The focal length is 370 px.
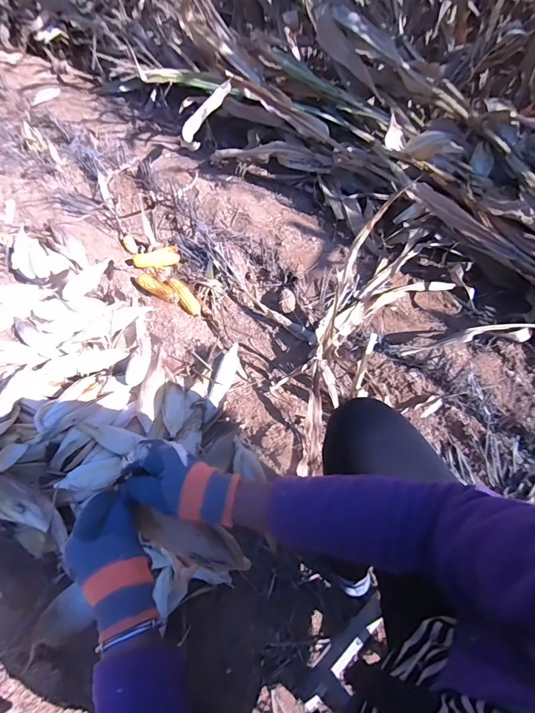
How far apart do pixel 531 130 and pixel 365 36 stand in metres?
0.604

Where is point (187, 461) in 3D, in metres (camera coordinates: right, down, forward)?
(-0.085, 0.112, 0.390)

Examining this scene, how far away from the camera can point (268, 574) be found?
789mm

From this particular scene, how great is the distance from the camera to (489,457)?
0.882 meters

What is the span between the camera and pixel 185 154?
1.584 metres

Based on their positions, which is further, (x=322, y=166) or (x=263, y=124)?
(x=263, y=124)

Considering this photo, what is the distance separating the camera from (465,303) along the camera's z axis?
3.747 feet

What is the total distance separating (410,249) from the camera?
1.165m

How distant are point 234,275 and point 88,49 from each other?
1958 mm

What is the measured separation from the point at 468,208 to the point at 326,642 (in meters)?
1.249

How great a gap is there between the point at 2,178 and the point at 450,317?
186.8cm

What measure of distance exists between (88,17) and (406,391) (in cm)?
261.0

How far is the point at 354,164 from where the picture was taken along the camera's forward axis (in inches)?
52.30

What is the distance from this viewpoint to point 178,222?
1383 mm

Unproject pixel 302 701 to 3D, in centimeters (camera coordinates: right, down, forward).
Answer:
(6.6, 64.1, 68.1)

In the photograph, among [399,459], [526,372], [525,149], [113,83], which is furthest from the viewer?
[113,83]

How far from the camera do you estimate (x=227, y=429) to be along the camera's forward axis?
95.4cm

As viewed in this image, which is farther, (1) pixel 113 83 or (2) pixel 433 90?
(1) pixel 113 83

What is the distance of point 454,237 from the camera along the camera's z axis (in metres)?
1.180

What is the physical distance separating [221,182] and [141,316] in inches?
26.93

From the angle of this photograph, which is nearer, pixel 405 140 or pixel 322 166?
pixel 405 140

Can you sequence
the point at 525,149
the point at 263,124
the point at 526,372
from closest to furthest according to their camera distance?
the point at 526,372 → the point at 525,149 → the point at 263,124

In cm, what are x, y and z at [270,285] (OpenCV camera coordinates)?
(1.1, -23.5, 121.0)
